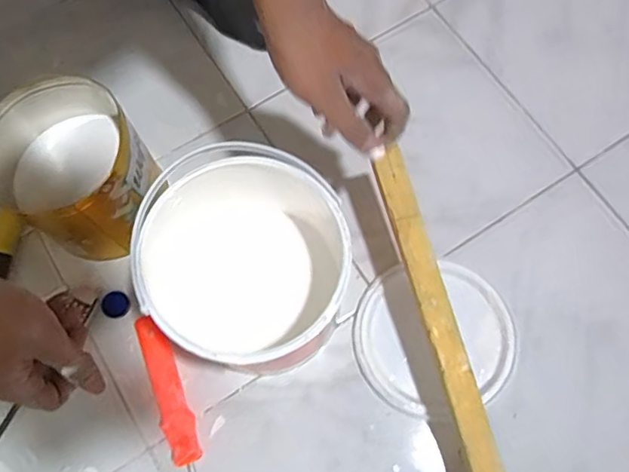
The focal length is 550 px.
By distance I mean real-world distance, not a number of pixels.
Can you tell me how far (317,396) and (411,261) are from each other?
0.617 ft

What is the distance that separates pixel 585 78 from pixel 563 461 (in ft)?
1.60

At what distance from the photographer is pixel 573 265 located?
2.157ft

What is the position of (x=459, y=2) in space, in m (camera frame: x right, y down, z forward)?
(0.205, -0.329, 0.779)

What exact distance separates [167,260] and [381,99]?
11.73 inches

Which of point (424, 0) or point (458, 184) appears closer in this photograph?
point (458, 184)

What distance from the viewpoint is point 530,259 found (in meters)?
0.66

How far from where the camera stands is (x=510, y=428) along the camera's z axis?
601mm

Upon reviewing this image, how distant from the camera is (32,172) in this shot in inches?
24.26

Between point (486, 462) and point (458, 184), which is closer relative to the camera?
point (486, 462)

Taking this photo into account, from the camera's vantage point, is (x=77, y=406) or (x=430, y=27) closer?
(x=77, y=406)

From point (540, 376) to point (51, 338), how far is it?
0.50 metres

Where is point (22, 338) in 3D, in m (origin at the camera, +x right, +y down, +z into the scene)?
(-0.210, 0.074, 0.397)

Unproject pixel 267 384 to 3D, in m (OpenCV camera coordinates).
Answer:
(-0.053, 0.166, 0.618)

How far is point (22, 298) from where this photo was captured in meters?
0.40

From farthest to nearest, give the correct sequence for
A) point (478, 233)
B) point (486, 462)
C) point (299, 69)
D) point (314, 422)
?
point (478, 233), point (314, 422), point (486, 462), point (299, 69)

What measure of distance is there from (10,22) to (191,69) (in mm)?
267

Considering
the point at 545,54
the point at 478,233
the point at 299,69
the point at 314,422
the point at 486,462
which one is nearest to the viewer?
the point at 299,69

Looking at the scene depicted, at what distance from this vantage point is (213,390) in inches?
23.96

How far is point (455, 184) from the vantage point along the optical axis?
70.8 cm

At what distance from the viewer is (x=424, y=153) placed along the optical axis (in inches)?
28.63

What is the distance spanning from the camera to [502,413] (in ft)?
1.99

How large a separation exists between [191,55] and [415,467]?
0.59 metres
